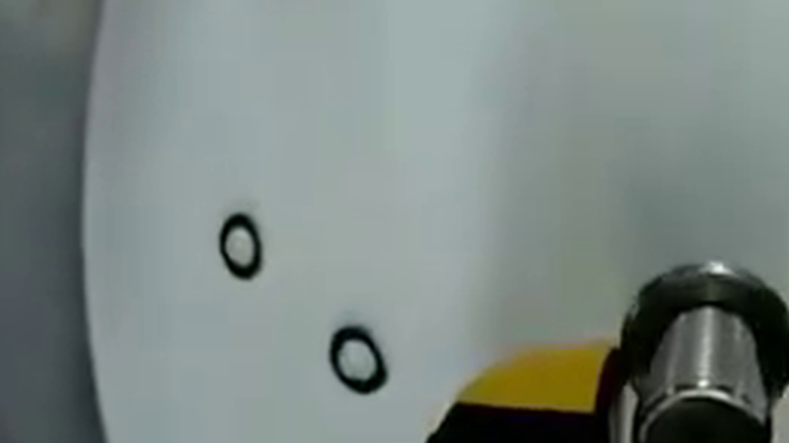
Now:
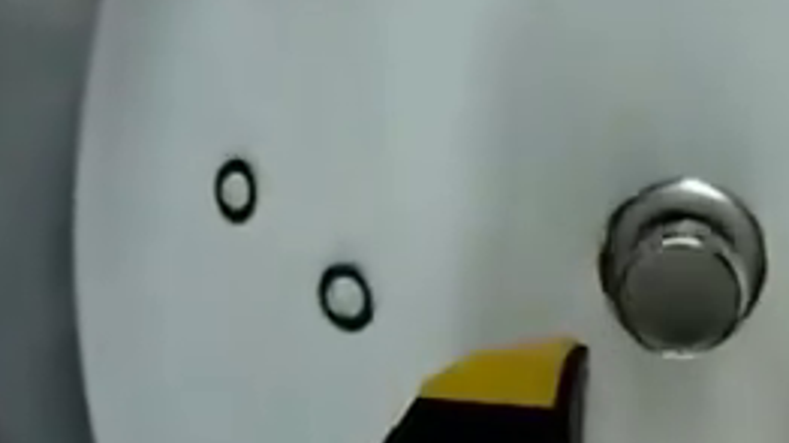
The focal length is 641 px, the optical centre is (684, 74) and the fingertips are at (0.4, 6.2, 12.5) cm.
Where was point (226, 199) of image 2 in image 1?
[231, 255]
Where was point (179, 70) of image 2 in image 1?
[176, 113]
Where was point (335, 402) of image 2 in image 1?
out of view
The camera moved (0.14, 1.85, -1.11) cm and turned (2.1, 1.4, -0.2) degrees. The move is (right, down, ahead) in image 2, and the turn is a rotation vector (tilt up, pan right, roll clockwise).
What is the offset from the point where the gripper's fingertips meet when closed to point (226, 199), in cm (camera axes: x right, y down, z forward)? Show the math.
Match in image 1: (231, 255)
Lens distortion: too large to triangulate
Depth ≈ 15.4 cm
Right of the camera ≈ -13.8 cm
Down from the camera ≈ 3.8 cm
Offset = (right, down, depth) - fingertips = (-13.8, 3.8, 15.4) - (0.4, 6.2, 12.5) = (-14.2, -2.4, 2.9) cm
Between the fingers? no
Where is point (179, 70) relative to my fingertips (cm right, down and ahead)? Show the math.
Match in image 1: (176, 113)
Lens distortion: too large to triangulate
Depth ≈ 16.2 cm
Right of the camera ≈ -16.6 cm
Down from the camera ≈ -0.1 cm
Offset = (right, down, depth) - fingertips = (-16.6, -0.1, 16.2) - (0.4, 6.2, 12.5) = (-17.0, -6.3, 3.7) cm
Between the fingers? no
